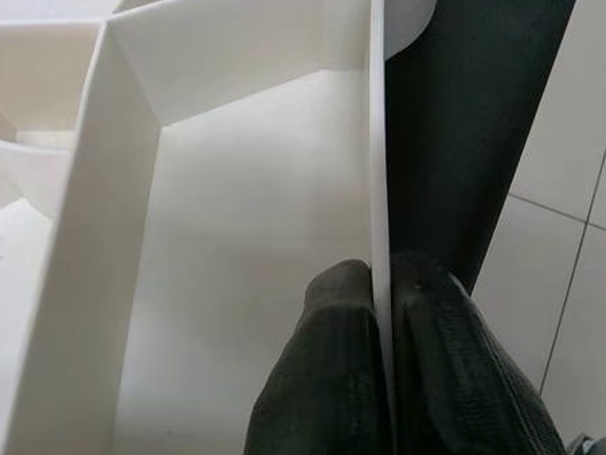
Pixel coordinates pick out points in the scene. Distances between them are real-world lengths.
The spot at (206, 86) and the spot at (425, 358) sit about 0.13 m from each other.
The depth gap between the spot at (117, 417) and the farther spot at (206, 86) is 0.04 m.
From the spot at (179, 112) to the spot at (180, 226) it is 0.04 m.
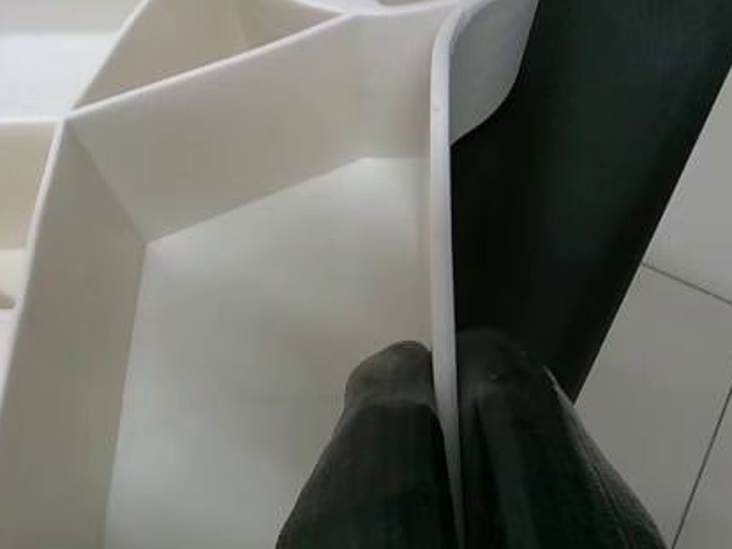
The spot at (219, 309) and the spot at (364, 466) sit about 0.11 m from each other.
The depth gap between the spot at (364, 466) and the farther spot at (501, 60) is 0.12 m.
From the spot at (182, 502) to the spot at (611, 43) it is 0.17 m.
